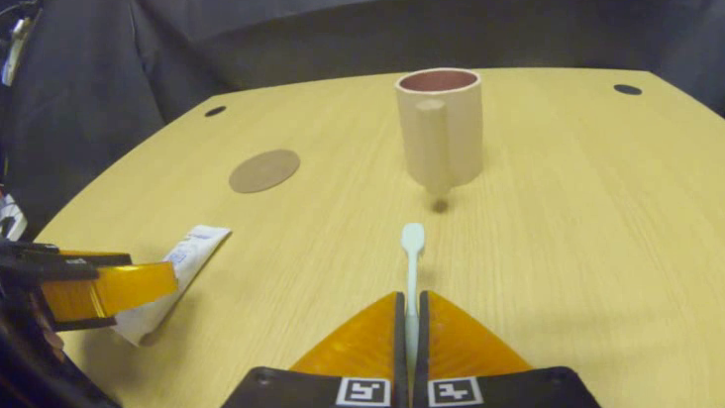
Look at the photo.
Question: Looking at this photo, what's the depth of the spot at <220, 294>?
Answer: 23.4cm

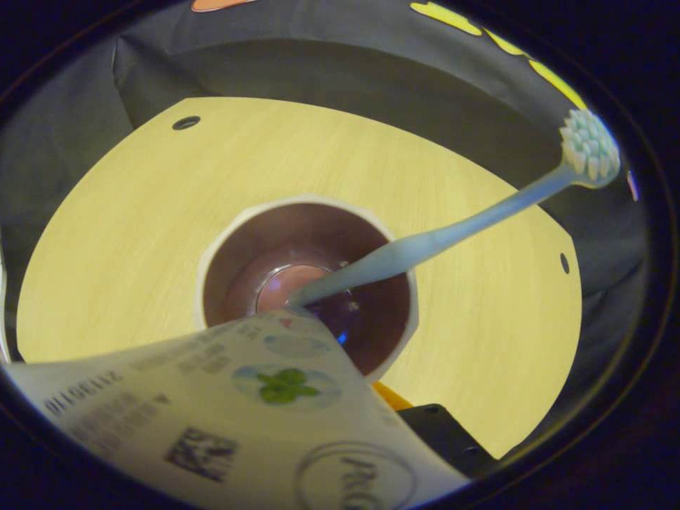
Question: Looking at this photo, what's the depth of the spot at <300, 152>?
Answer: 28.3cm

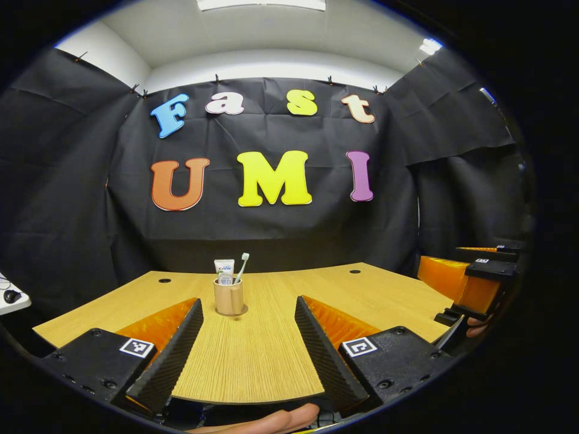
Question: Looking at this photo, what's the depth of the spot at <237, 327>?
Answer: 36.2cm

